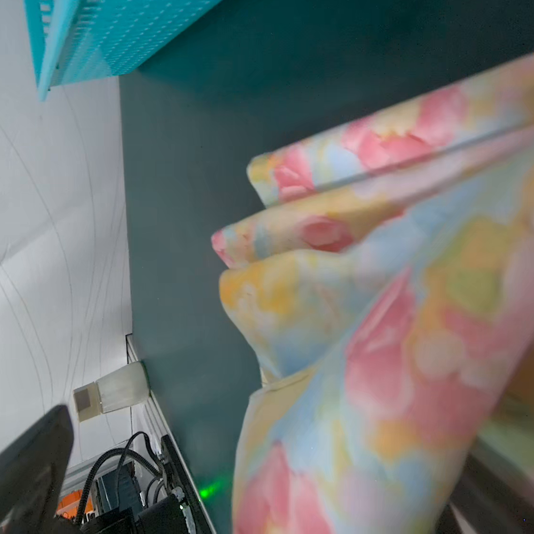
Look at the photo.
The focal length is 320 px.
Does sliding the teal plastic basket located at (105,14) across to the floral cloth located at (479,154) bring it closer to the camera or take it farther from the camera? Format: JSON
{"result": "closer"}
So in this frame, is the gripper off to the right or the left of the teal plastic basket located at (105,14)? Format: JSON
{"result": "right"}
Which way, left or right, should the floral cloth located at (479,154) be dragged across the image to reach the teal plastic basket located at (105,14)? Format: JSON
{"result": "left"}
can you tell me if the floral cloth located at (479,154) is down or up from the teal plastic basket located at (105,14) in the picture? Format: JSON
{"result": "down"}
